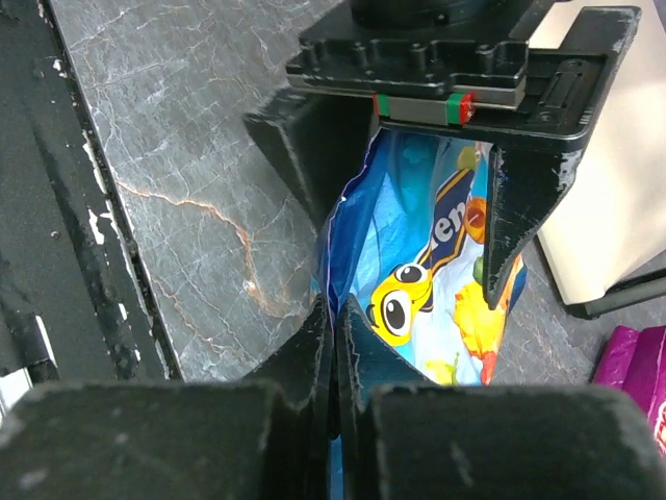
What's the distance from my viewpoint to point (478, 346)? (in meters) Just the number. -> 0.176
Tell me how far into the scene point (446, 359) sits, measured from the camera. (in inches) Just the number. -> 6.4
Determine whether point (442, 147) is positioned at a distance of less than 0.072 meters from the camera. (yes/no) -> no
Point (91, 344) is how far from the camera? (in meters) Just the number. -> 0.188
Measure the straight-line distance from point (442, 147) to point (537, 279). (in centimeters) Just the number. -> 19.5
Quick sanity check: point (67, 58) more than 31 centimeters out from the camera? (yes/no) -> no
